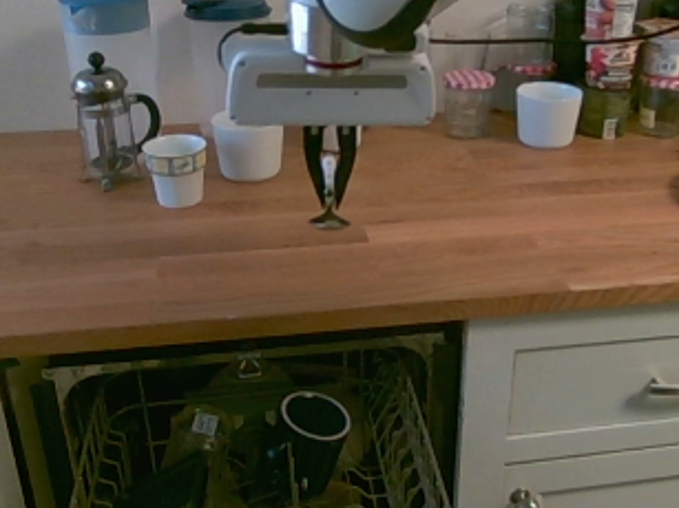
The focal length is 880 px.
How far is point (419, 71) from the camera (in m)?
0.836
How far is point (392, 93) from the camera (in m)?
0.854
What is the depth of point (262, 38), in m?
0.832
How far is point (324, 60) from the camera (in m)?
0.820
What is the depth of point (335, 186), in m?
0.915
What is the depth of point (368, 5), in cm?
65.5
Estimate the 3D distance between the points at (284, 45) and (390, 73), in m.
0.105
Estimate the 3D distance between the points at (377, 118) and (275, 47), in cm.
12.1
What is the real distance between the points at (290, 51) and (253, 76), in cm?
4.3
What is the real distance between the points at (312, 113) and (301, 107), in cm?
1.3
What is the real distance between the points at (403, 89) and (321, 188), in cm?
14.0
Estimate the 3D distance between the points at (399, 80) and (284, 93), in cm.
11.2
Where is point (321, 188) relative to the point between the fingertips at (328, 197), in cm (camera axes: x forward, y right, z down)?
-1.9, -0.6, -0.9
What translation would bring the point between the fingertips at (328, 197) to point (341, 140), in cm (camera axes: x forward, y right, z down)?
-4.8, 1.5, -5.7
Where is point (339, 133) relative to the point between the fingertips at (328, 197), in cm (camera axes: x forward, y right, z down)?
-5.2, 1.3, -6.3
